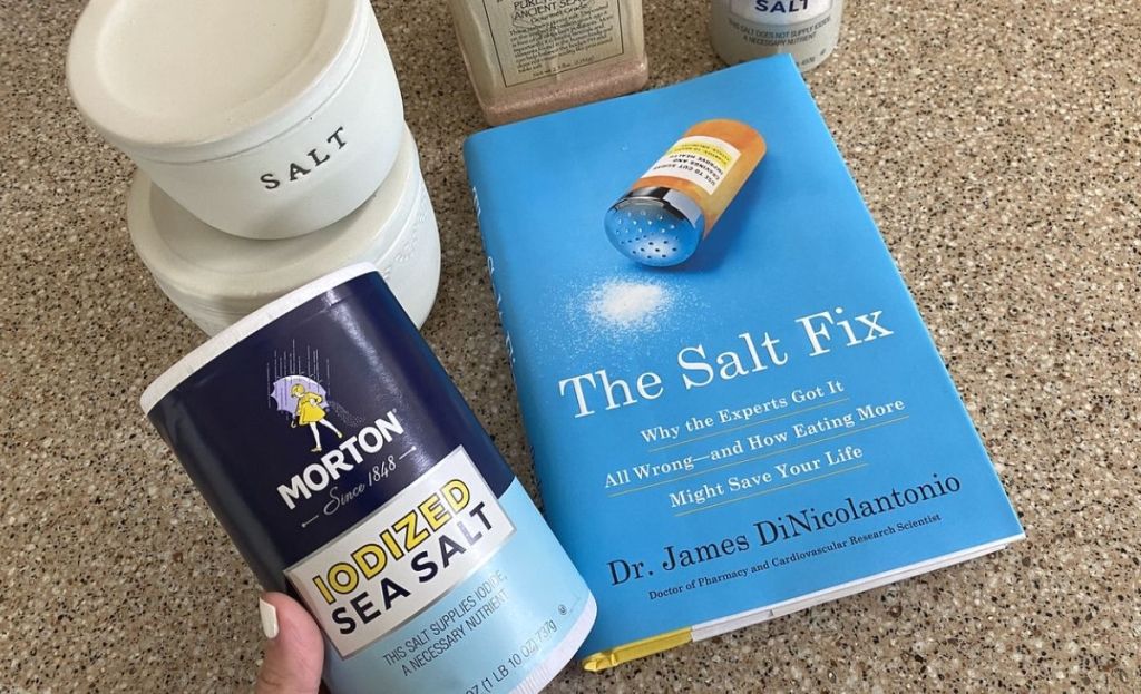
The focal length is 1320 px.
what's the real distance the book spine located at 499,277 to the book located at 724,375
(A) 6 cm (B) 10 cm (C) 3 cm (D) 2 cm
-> B
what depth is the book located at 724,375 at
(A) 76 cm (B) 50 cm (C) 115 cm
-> B
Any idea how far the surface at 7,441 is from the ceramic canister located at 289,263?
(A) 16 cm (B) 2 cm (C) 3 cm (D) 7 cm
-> A
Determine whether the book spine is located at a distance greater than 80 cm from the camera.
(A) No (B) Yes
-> A
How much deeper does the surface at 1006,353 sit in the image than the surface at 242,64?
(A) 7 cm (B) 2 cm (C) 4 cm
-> A
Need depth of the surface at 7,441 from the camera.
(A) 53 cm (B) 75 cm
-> A
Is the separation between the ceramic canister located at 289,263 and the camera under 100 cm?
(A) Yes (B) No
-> A
